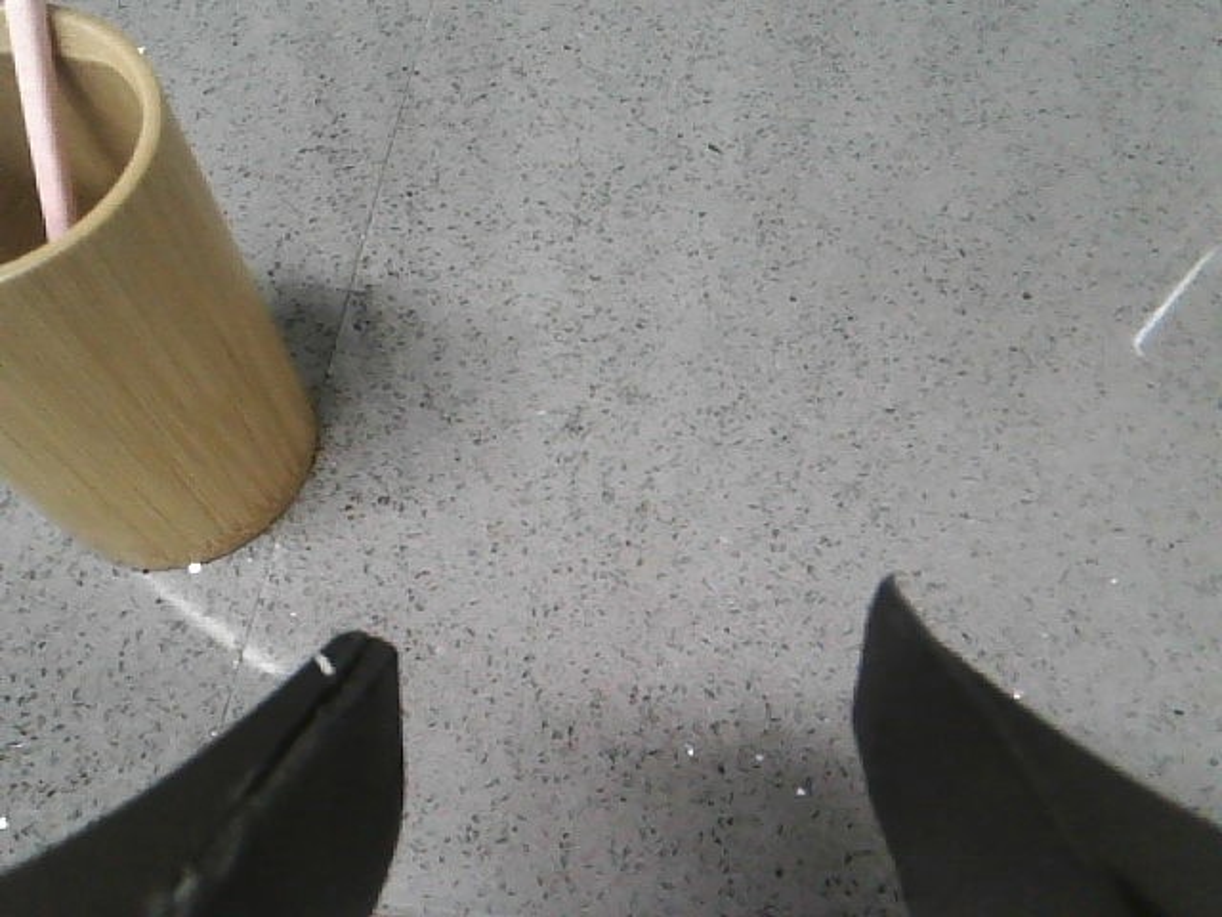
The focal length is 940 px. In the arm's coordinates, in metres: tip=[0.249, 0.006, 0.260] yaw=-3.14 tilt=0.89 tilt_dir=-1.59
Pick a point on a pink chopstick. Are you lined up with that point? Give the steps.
Pink chopstick: pixel (41, 119)
Where the gripper would land, going straight down: (621, 852)
Offset right in the image ≈ -0.126 m
Offset up in the image ≈ 0.136 m
Image right, in the arm's axes = (cos(yaw), sin(yaw)) = (cos(-3.14), sin(-3.14)) = (-1.000, -0.002)
Image up, in the arm's axes = (-sin(yaw), cos(yaw)) = (0.002, -1.000)
Move = offset right × image right + offset up × image up = -0.126 × (-1.000, -0.002) + 0.136 × (0.002, -1.000) = (0.126, -0.136) m
New position = tip + move = (0.249, 0.006) + (0.126, -0.136) = (0.375, -0.130) m
Length of the move = √(0.126² + (-0.136)²) = 0.185 m
Lined up (within 0.02 m)? 0.185 ≥ 0.02, so no
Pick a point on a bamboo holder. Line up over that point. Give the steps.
Bamboo holder: pixel (134, 342)
Where the gripper would land, going straight down: (621, 852)
Offset right in the image ≈ -0.101 m
Offset up in the image ≈ 0.087 m
Image right, in the arm's axes = (cos(yaw), sin(yaw)) = (cos(-3.14), sin(-3.14)) = (-1.000, -0.002)
Image up, in the arm's axes = (-sin(yaw), cos(yaw)) = (0.002, -1.000)
Move = offset right × image right + offset up × image up = -0.101 × (-1.000, -0.002) + 0.087 × (0.002, -1.000) = (0.101, -0.087) m
New position = tip + move = (0.249, 0.006) + (0.101, -0.087) = (0.350, -0.081) m
Length of the move = √(0.101² + (-0.087)²) = 0.133 m
Already lined up (within 0.02 m)? 0.133 ≥ 0.02, so no
